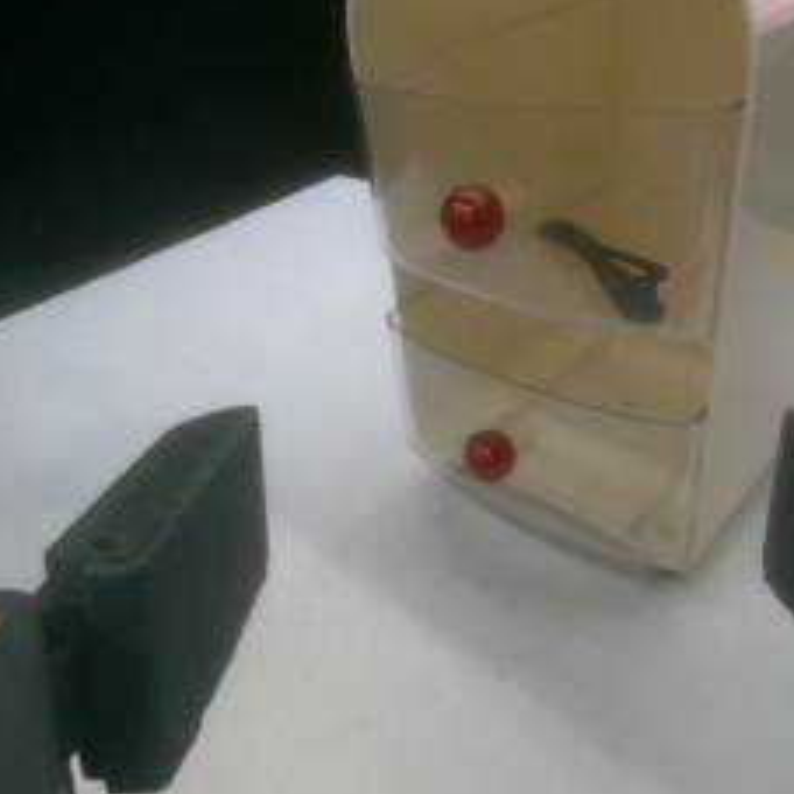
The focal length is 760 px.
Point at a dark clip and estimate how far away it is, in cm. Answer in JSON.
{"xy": [606, 260], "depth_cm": 19.5}
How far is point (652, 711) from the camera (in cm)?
22.9
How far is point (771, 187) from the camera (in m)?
0.19
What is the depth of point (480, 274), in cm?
22.3
